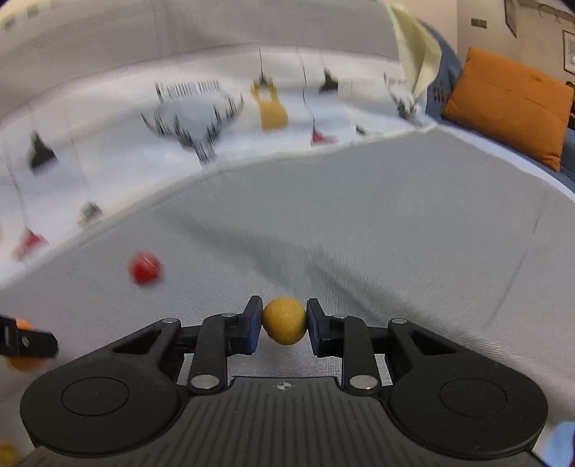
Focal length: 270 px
distant one of point x=135, y=351, point x=244, y=50 ... point x=244, y=50
deeper object, point x=186, y=404 vs point x=248, y=184 ... point x=248, y=184
distance camera to point x=211, y=199 ... 33.8 cm
sensor-to-point x=112, y=218 distance ... 31.8 cm
range to point x=310, y=359 ... 16.7 cm
